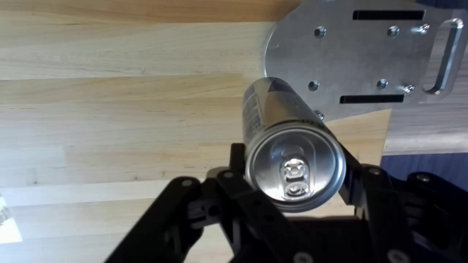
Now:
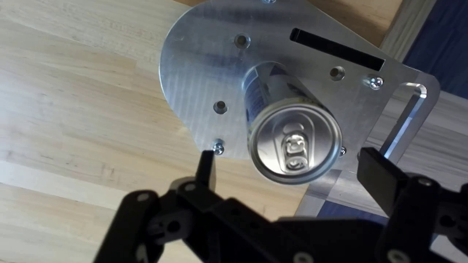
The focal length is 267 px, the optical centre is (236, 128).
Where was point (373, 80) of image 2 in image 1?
[421, 27]
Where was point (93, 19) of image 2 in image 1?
[208, 54]
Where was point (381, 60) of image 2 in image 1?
[422, 11]
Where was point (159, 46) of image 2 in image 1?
[257, 57]
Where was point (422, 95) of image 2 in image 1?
[459, 26]
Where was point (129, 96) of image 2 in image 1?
[242, 101]
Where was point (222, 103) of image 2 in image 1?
[312, 82]
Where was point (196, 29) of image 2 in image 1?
[286, 35]
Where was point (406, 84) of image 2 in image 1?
[446, 21]
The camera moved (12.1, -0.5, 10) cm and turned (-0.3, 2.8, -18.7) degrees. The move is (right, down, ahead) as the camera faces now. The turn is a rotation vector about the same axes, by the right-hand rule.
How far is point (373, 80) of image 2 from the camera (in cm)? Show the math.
Match in image 1: (421, 27)
Lens distortion: small
With the camera's turn undone = (421, 27) rotated by (0.3, -2.8, 18.7) degrees = (424, 89)
Disparity in x = 424 − 373 = 51 px
Pixels from centre = 424 − 236 = 188 px
Depth = (focal length × move right − pixels from centre × move ahead) / disparity = (267 × 12.1 − 188 × 10) / 51 = (3230.7 − 1880) / 51 = 1350.7 / 51 = 26.5 cm
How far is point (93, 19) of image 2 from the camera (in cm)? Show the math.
Match in image 1: (208, 54)
Lens distortion: small
With the camera's turn undone = (208, 54) rotated by (0.3, -2.8, 18.7) degrees = (221, 45)
Disparity in x = 221 − 93 = 128 px
Pixels from centre = 221 − 236 = -15 px
Depth = (focal length × move right − pixels from centre × move ahead) / disparity = (267 × 12.1 − (-15) × 10) / 128 = (3230.7 − (-150)) / 128 = 3380.7 / 128 = 26.4 cm
